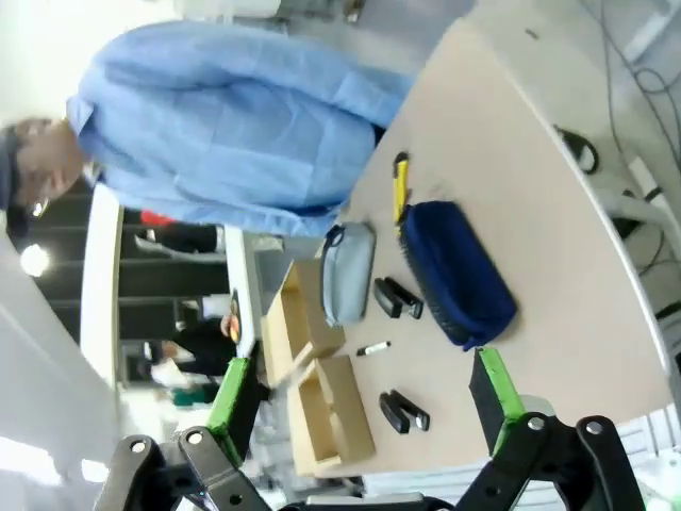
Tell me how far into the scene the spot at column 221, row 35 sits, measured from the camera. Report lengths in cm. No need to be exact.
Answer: 61 cm
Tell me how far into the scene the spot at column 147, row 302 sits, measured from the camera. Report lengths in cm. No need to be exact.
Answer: 623 cm
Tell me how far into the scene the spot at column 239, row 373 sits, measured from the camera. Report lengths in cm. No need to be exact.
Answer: 12 cm
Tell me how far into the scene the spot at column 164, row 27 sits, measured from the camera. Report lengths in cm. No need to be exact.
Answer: 59 cm
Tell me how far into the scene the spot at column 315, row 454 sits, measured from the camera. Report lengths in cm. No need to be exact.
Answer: 92 cm
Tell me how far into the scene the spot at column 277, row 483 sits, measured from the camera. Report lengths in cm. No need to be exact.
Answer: 242 cm
